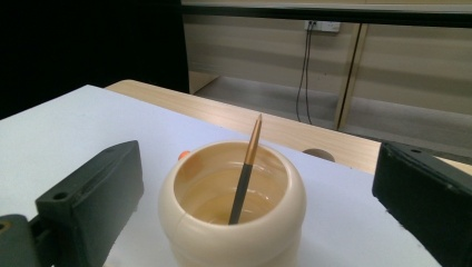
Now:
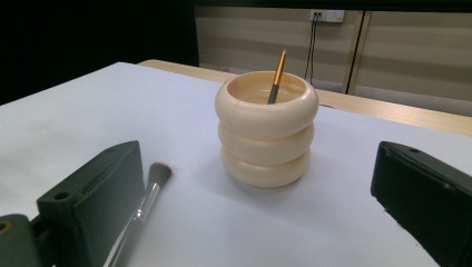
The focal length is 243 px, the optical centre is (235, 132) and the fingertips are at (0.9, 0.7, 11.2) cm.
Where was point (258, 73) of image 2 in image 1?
[228, 144]
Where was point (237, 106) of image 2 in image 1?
[182, 222]
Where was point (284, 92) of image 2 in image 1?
[260, 168]
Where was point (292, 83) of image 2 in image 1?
[270, 157]
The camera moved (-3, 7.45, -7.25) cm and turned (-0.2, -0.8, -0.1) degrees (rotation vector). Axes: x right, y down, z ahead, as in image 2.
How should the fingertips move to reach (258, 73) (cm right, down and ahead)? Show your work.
Same point in image 1: (228, 144)
Lens distortion: small
Without the rotation = (228, 144) rotated by (0.2, 0.8, 0.1) degrees = (231, 143)
Shift in y = 143 - 73 = 70 px
Pixels from centre = 143 - 132 = 11 px
Depth = (focal length × move down - pixels from centre × move ahead) / shift = (243 × 7.45 - 11 × (-7.25)) / 70 = (1810.35 - (-79.75)) / 70 = 1890.1 / 70 = 27.0 cm
Right of the camera = (x - centre x) × depth / focal length = (258 - 235) × 27.0 / 243 = 2.6 cm
Down from the camera = (y - centre y) × depth / focal length = (73 - 132) × 27.0 / 243 = -6.6 cm
From the fingertips = (right, down, depth) - fingertips = (2.6, -6.6, 27.0) - (0.9, 0.7, 11.2) = (1.7, -7.3, 15.8) cm
Would closing now pinch that exact spot? no
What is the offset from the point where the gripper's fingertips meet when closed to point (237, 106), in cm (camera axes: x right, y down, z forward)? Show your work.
Same point in image 1: (182, 222)
Lens distortion: small
Without the rotation = (182, 222) rotated by (0.2, 0.8, 0.1) degrees = (185, 221)
Shift in y = 221 - 106 = 115 px
Pixels from centre = 221 - 132 = 89 px
Depth = (focal length × move down - pixels from centre × move ahead) / shift = (243 × 7.45 - 89 × (-7.25)) / 115 = (1810.35 - (-645.25)) / 115 = 2455.6 / 115 = 21.4 cm
Right of the camera = (x - centre x) × depth / focal length = (237 - 235) × 21.4 / 243 = 0.2 cm
Down from the camera = (y - centre y) × depth / focal length = (106 - 132) × 21.4 / 243 = -2.3 cm
From the fingertips = (right, down, depth) - fingertips = (0.2, -2.3, 21.4) - (0.9, 0.7, 11.2) = (-0.7, -3.0, 10.2) cm
Would closing now pinch that exact spot? no
